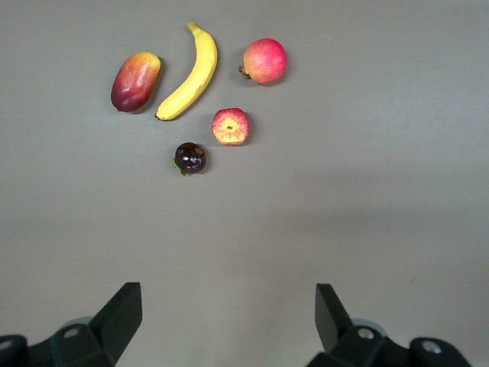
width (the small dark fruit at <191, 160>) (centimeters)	6.1
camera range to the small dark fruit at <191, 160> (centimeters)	55.4
